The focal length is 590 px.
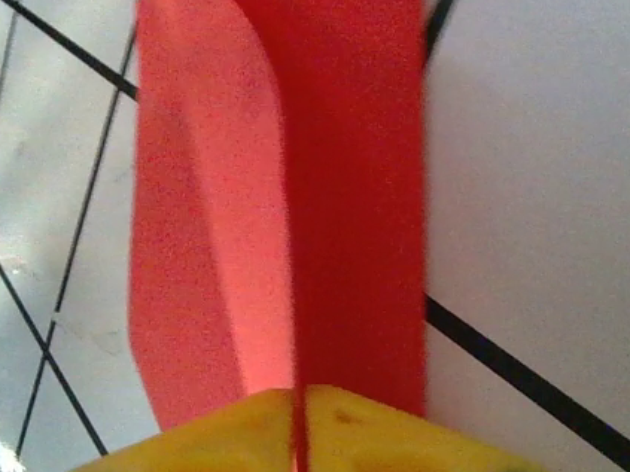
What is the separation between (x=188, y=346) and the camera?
145 mm

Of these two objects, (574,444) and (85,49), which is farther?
(85,49)

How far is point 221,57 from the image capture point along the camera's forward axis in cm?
13.0

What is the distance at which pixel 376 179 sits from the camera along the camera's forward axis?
10.5 cm

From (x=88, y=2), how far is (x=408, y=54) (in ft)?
0.446

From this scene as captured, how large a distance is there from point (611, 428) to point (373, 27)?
74 millimetres

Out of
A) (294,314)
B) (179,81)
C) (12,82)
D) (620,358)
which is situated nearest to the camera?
(620,358)

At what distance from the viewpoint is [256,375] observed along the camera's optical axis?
126 millimetres

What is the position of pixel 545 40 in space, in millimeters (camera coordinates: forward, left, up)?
(88, -35, 29)

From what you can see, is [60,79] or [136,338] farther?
[60,79]

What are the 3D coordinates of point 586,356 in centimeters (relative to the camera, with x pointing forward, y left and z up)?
(8.5, -3.8, -1.7)

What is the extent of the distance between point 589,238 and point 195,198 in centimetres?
9.0

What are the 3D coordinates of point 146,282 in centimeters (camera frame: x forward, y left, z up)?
(15.9, 4.6, -1.3)

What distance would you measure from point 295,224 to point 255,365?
34 millimetres

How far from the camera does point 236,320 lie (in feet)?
0.433

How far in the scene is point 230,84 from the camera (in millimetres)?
128

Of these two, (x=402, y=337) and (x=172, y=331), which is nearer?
(x=402, y=337)

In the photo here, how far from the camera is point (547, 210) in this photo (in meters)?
0.089

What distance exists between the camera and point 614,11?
82mm

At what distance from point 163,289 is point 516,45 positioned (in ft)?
0.342

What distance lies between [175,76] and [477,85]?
0.274ft

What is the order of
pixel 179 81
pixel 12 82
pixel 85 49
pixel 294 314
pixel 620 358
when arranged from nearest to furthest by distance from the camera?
pixel 620 358
pixel 294 314
pixel 179 81
pixel 85 49
pixel 12 82

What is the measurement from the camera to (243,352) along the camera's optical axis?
0.130 metres
